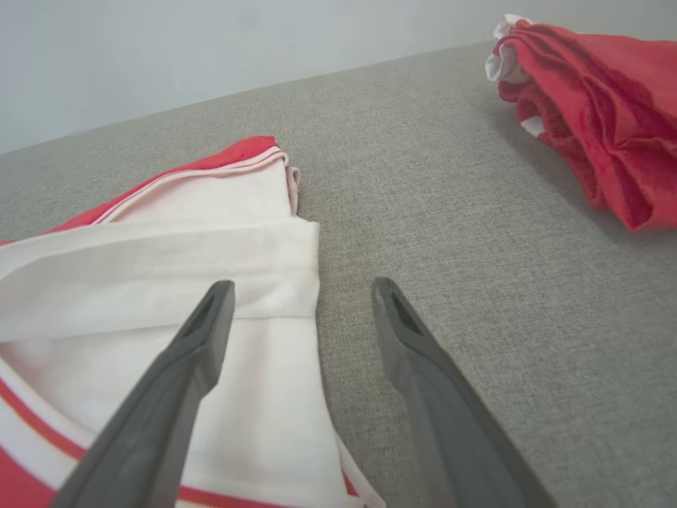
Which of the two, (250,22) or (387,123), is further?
(250,22)

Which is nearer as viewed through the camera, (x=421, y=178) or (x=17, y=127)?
(x=421, y=178)

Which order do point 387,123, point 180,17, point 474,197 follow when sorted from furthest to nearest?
point 180,17, point 387,123, point 474,197

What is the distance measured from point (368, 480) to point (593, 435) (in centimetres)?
7.2

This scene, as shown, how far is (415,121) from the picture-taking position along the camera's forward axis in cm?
24.6

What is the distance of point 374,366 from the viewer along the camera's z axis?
0.416ft

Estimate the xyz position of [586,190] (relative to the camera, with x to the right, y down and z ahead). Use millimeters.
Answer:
(119, -30, 175)

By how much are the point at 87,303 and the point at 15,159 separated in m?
0.290

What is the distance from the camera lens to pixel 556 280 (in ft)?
0.475

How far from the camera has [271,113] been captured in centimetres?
29.1

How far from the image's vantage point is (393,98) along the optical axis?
28.0 cm

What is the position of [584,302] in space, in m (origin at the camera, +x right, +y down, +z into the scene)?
(0.095, 0.019, 0.137)

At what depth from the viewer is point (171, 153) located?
0.849 ft

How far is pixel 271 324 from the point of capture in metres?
0.140

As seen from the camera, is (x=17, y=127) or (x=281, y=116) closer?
(x=281, y=116)

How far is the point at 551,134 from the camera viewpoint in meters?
0.192

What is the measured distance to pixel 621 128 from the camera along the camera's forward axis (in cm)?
14.8

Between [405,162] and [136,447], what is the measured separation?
19.3 cm

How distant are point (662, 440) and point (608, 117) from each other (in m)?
0.125

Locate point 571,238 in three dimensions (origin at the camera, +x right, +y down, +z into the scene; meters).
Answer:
(0.102, -0.006, 0.158)

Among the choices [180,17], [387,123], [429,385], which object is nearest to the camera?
[429,385]

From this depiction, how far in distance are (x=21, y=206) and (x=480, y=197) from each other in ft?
0.980

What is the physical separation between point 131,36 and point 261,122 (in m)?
0.349
